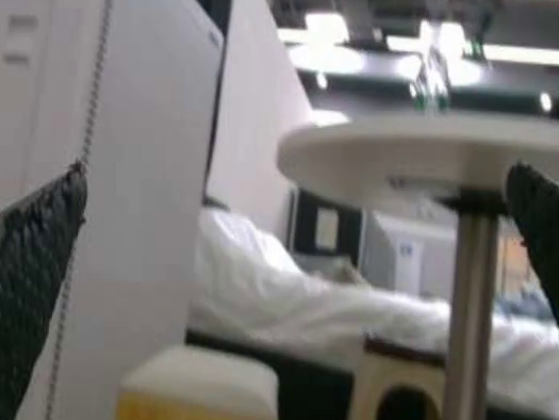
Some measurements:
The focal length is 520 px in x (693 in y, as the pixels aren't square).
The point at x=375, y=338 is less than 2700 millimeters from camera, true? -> Yep
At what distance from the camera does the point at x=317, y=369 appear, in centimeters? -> The depth is 194.9 centimeters.
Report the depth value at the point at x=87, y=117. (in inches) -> 36.8 inches from the camera.
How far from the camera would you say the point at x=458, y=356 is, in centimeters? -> It's 94.0 centimeters away.
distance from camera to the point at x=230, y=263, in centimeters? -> 201.5 centimeters or so.
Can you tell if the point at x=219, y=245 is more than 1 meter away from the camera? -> Yep
